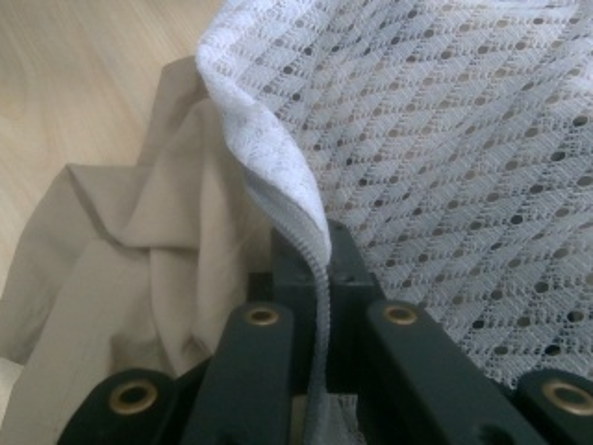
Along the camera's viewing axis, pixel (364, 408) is seventy-three millimetres out.
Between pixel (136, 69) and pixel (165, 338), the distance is one hundred thirty-four millimetres.
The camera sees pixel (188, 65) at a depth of two hundred one millimetres.
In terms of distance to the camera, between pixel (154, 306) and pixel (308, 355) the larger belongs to pixel (154, 306).
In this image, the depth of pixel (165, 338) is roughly one hundred fifty-five millimetres.
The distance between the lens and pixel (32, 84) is one hundred eighty-six millimetres.
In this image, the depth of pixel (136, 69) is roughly one hundred ninety-eight millimetres.
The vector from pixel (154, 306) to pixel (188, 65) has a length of one hundred twenty-two millimetres.
